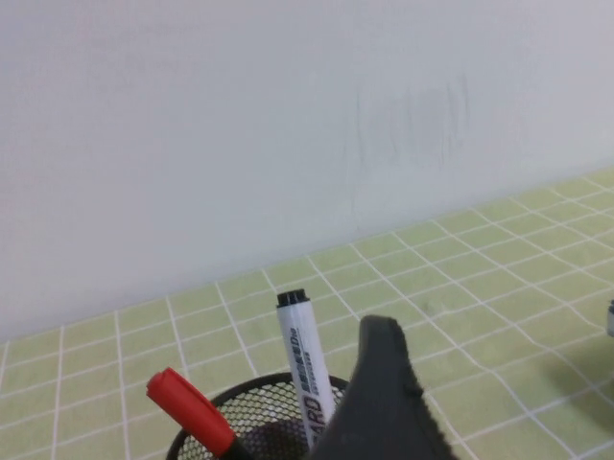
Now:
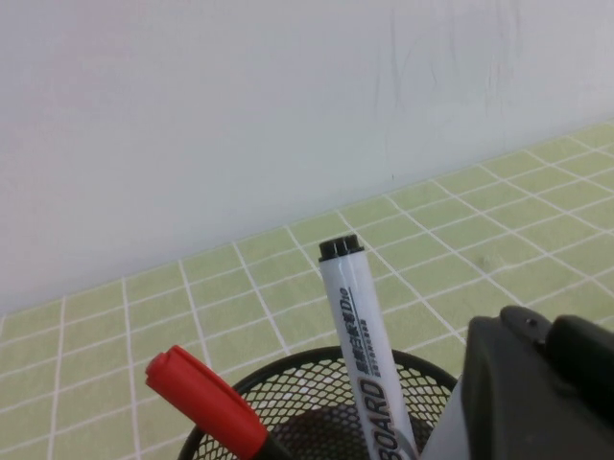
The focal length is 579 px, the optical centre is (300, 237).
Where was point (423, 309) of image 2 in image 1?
hidden
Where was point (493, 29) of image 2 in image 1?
[446, 105]
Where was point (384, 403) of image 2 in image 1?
[321, 415]
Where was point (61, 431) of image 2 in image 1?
[62, 443]
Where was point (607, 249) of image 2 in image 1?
[530, 300]
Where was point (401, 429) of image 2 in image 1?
hidden
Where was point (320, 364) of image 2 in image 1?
[277, 386]
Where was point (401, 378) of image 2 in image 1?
[336, 397]
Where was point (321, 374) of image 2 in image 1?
[278, 393]
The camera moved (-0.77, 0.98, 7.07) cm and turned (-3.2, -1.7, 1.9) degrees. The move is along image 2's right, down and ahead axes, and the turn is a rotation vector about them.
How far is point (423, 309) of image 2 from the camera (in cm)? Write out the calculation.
Match in image 1: hidden, so can't triangulate
Depth by eye: about 37.6 cm
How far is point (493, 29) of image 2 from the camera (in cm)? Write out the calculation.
Match in image 1: (446, 105)
Lens distortion: small
Corrected for the turn = (446, 105) rotated by (3.2, 1.7, -1.9) degrees = (462, 64)
Shift in y = 64 - 29 = 35 px
Pixels from centre = 64 - 237 = -173 px
Depth = (focal length * move down - pixels from centre * move ahead) / shift = (579 * 0.98 - (-173) * 7.07) / 35 = (567.42 - (-1223.11)) / 35 = 1790.53 / 35 = 51.2 cm
